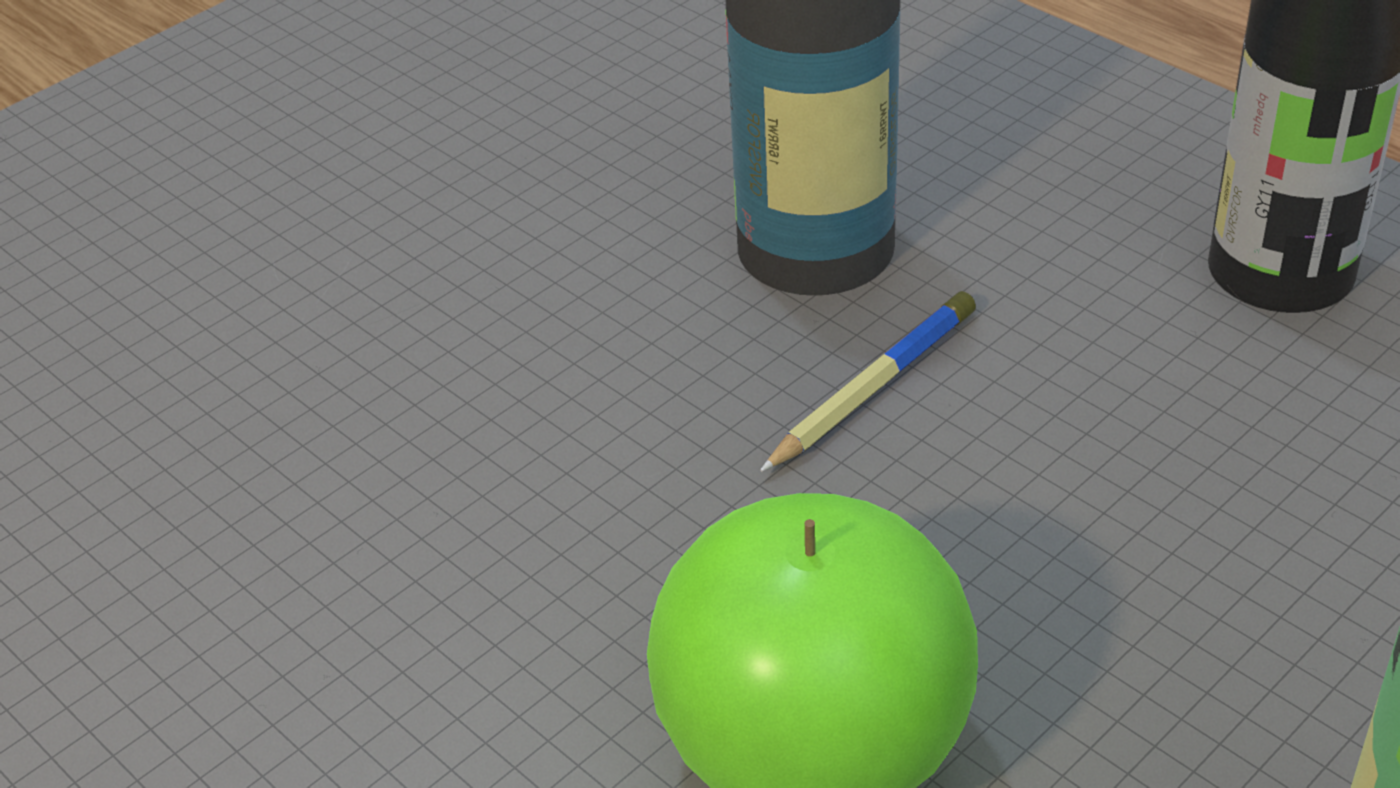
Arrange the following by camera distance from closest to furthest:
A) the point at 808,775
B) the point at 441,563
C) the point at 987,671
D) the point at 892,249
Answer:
the point at 808,775
the point at 987,671
the point at 441,563
the point at 892,249

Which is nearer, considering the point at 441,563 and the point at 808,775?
the point at 808,775

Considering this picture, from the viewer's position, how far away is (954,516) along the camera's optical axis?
1.829 feet

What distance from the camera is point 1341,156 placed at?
1.883 ft

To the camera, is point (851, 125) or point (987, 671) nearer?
point (987, 671)

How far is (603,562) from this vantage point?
1.809 feet

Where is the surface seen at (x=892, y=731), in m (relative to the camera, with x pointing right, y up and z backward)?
(0.044, -0.078, -0.438)

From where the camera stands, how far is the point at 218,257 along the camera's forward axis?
0.667 meters

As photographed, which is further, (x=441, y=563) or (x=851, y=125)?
(x=851, y=125)

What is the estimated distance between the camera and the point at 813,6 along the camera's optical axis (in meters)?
0.560

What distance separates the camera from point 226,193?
69.5cm

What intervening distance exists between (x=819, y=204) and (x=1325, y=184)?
0.156 metres

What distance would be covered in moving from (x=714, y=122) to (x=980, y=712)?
0.287 m

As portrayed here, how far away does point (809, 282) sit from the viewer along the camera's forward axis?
63.1 cm

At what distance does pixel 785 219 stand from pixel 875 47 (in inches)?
2.64

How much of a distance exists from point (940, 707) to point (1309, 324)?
0.237 meters

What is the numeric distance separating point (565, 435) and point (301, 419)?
86mm

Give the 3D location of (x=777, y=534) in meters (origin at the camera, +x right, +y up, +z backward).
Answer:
(0.019, -0.034, -0.454)

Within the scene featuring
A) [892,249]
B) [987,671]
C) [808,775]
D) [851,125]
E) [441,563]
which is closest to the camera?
[808,775]

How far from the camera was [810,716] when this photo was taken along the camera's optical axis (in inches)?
17.08

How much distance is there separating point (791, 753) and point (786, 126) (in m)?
0.226

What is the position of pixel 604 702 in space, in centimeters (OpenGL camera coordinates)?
(-2.6, -8.3, -51.4)

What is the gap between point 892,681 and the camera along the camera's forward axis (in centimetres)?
43.6
